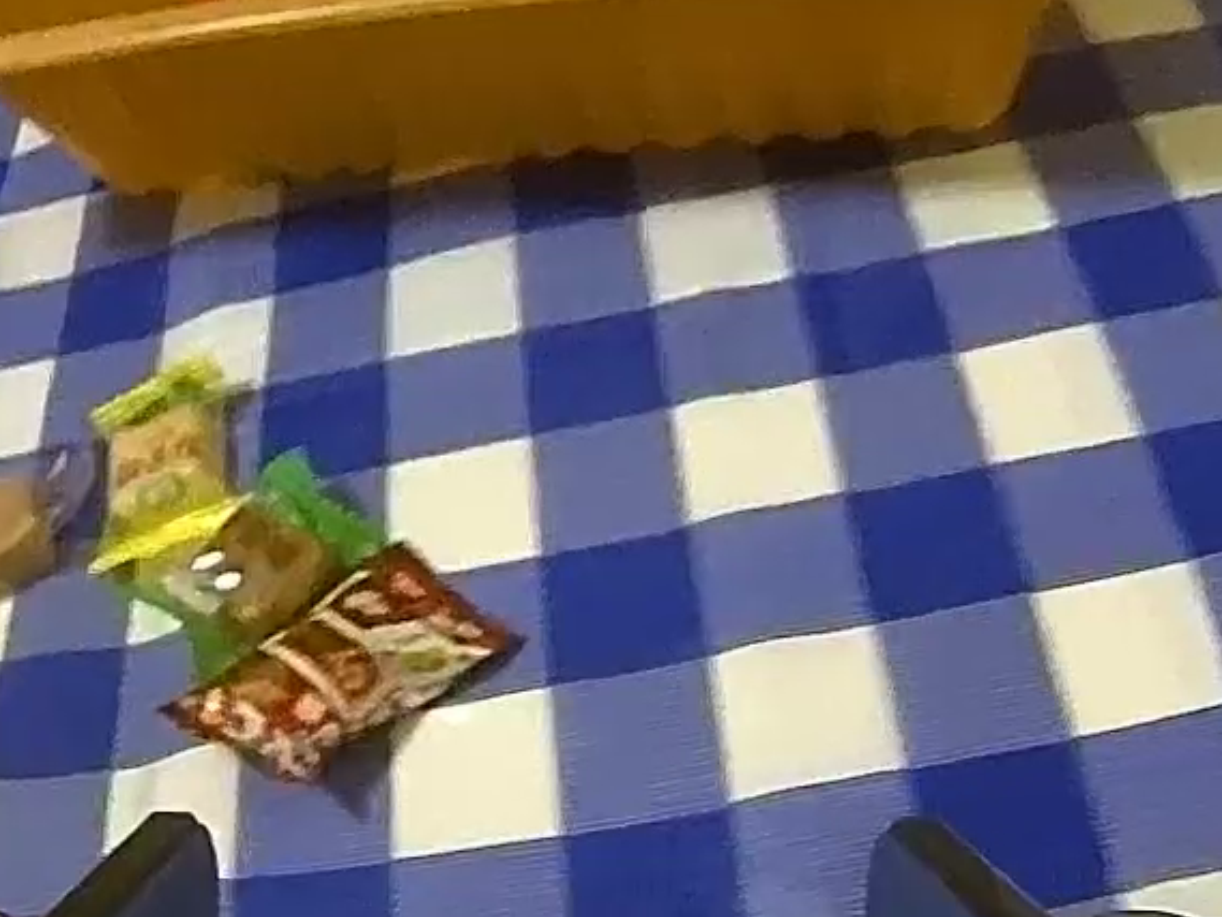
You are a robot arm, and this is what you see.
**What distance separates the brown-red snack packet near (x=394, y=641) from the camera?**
Roughly 26.7 centimetres.

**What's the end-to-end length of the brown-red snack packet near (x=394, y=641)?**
Roughly 4.7 centimetres.

